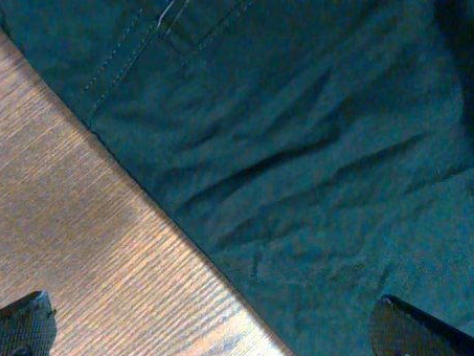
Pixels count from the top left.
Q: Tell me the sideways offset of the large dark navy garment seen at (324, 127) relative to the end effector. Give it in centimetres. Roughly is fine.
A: 7cm to the right
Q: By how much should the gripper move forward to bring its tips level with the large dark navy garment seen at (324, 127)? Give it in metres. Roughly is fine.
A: 0.13m
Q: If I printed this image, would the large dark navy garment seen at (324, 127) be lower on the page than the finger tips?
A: no
